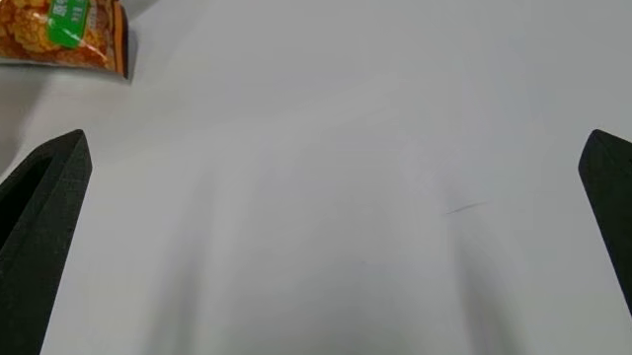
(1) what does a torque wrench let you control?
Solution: how tightly a bolt is turned
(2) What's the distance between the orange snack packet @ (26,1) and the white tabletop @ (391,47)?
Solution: 0.213 m
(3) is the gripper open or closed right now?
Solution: wide open
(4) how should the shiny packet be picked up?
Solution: gently, so it doesn't get crushed or burst
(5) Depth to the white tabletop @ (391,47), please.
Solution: 0.399 m
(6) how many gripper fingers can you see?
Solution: there are two gripper fingers in view.
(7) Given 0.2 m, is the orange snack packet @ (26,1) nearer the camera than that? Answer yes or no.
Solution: no
